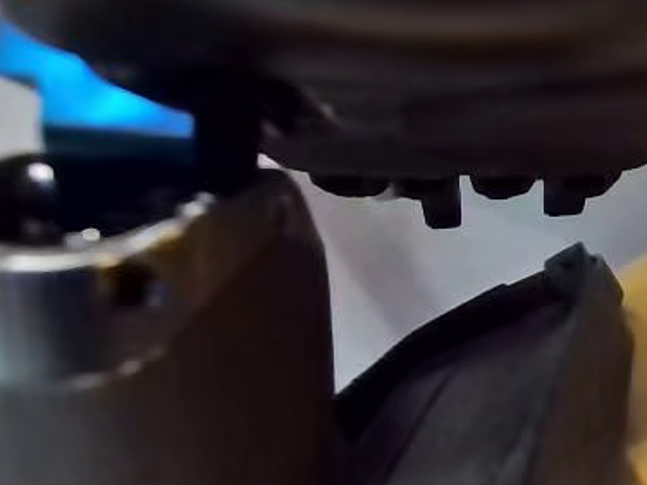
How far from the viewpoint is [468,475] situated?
96 mm

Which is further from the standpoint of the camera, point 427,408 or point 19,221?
point 427,408

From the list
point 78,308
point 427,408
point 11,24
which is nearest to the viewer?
point 78,308

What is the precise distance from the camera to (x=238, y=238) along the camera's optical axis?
0.052 meters

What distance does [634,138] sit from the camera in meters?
0.061

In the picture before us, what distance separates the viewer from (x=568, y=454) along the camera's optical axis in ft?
0.290

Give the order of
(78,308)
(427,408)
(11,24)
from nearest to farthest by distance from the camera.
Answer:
(78,308)
(11,24)
(427,408)

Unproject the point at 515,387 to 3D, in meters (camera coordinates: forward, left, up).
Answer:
(0.119, -0.046, -0.036)

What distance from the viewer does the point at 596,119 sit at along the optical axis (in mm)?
58

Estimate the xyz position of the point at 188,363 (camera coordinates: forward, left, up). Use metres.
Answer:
(0.046, 0.011, -0.010)

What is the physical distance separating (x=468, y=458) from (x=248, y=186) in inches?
3.02

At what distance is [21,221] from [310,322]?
0.030 meters

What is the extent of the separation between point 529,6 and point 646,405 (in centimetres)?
11.2

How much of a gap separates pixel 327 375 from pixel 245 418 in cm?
1.4

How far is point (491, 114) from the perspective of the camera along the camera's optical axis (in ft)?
0.194

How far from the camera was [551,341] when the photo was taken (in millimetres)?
133

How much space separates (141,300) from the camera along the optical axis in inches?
1.72

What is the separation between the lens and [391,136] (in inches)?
2.62

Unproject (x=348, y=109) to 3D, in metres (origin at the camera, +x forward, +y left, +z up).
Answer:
(0.062, -0.003, 0.015)

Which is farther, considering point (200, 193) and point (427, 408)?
point (427, 408)

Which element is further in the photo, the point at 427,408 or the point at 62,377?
the point at 427,408

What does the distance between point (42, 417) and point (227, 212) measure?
0.072ft
